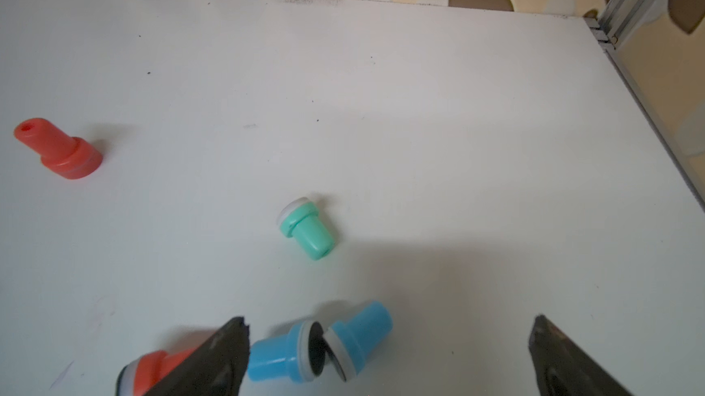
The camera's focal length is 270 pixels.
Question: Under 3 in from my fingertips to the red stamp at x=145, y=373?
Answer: No.

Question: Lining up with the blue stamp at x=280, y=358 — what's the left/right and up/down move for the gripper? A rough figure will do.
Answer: Left 2 in, then down 2 in.

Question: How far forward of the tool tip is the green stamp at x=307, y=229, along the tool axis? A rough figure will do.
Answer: Roughly 3 in.

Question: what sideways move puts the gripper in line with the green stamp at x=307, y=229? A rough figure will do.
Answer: Left 2 in.

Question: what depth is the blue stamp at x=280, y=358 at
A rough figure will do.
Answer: Roughly 5 in.

